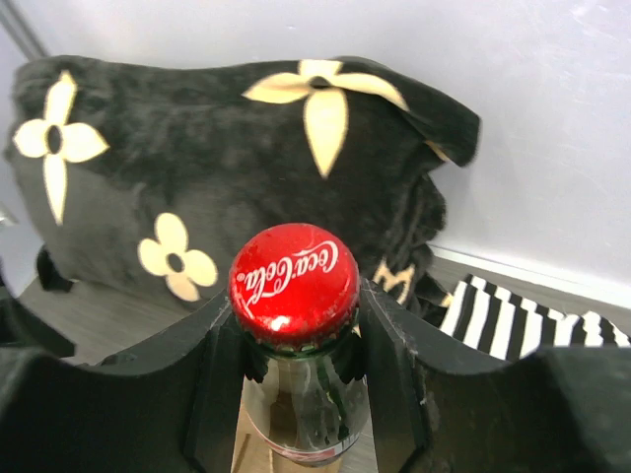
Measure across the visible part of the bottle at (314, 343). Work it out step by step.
True size ≈ 3.7 cm
Edge pixels: (248, 348), (359, 340)
Size in pixels = √((359 - 248)² + (348 - 340)²) = 111 px
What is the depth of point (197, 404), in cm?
7.9
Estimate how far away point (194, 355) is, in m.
0.08
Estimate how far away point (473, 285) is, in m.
0.59
